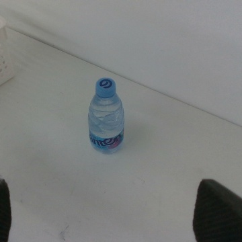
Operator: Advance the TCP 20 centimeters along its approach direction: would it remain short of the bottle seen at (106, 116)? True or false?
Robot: true
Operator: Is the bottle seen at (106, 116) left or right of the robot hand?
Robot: right
